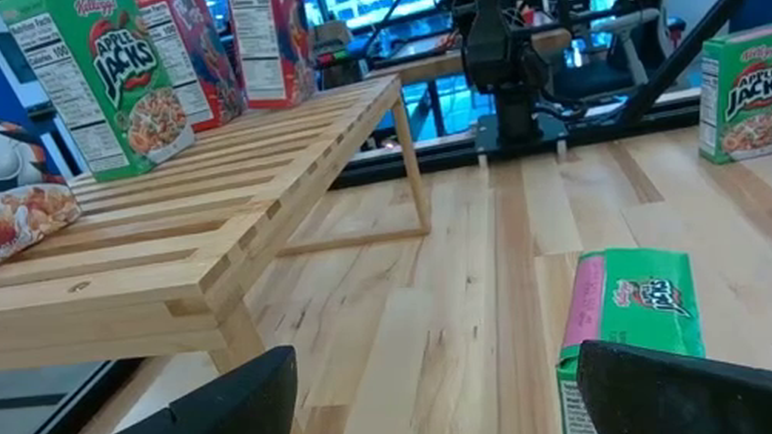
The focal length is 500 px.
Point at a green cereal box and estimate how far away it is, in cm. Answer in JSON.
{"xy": [752, 59], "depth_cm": 49.0}
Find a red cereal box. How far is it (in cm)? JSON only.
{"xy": [188, 43], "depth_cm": 43.9}
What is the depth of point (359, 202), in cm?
71.5
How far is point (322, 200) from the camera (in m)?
0.765
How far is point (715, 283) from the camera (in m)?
0.368
